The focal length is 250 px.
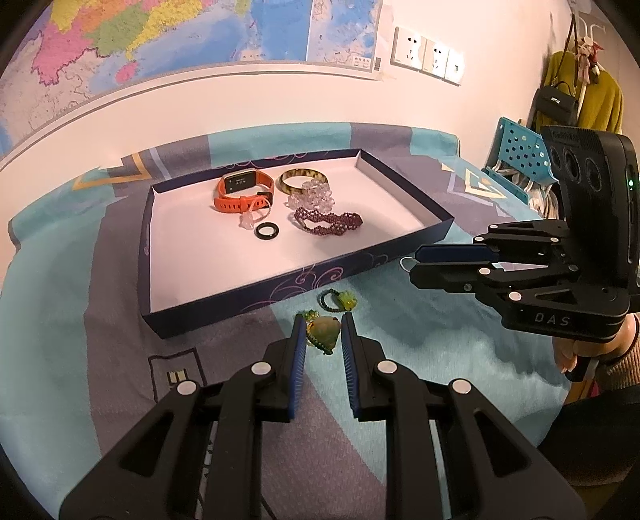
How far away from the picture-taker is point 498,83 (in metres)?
0.484

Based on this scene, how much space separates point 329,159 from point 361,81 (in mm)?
199

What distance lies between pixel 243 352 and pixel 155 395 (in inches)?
2.82

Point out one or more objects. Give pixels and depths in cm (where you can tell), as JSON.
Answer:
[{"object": "orange watch", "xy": [240, 192]}, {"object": "purple beaded bracelet", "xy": [328, 222]}, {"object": "olive stone", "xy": [325, 335], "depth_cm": 11.9}, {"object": "clear ring", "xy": [250, 216]}, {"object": "bangle", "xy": [298, 178]}, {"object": "navy tray", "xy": [224, 308], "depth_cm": 15.5}]

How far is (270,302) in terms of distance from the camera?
17.5cm

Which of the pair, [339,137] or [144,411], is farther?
[339,137]

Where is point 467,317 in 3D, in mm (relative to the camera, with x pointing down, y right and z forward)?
(52, 130, 188)

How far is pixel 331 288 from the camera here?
7.72 inches

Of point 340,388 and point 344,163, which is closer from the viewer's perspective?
point 340,388

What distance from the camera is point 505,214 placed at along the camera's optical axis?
1.105ft

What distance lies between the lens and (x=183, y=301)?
6.59 inches

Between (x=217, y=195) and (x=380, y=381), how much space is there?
0.268 m

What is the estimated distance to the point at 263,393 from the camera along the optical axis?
0.070 metres

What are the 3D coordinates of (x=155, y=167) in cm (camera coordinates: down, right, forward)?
(-13.6, -24.7, 28.6)

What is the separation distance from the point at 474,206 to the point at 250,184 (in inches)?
13.11

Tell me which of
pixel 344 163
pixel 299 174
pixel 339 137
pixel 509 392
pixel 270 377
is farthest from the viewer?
pixel 339 137

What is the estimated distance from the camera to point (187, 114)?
27.7 cm

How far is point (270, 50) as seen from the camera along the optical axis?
26.4 centimetres
